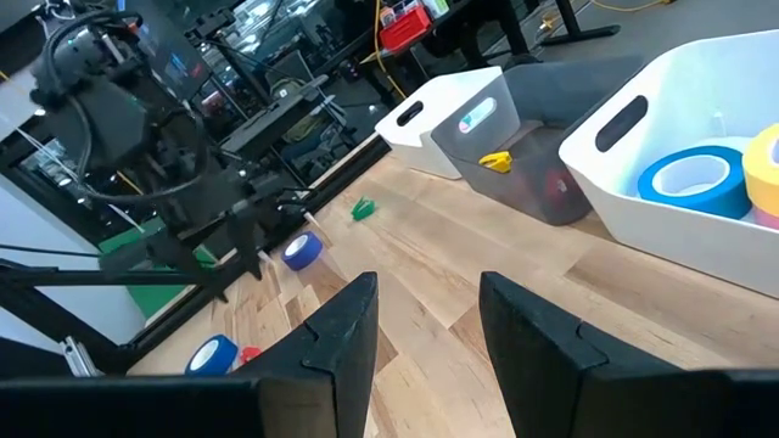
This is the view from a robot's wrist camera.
- If the arm reached for the image centre instead of the white bin at (707, 85), which way would it need to shift to reach the white bin at (707, 85), right or left?
(1) right (2) left
- 1
- If an object at the centre and the blue tape roll at (694, 181) were listed from right to left, would the blue tape roll at (694, 181) be listed after or before the centre object?
(1) before (2) after
- 1
- Suppose a robot must pull the blue tape roll at (694, 181), not push it, so it lines up with the image centre. Which side of the blue tape roll at (694, 181) should the gripper hold, left or right?
(1) right (2) left
- 2
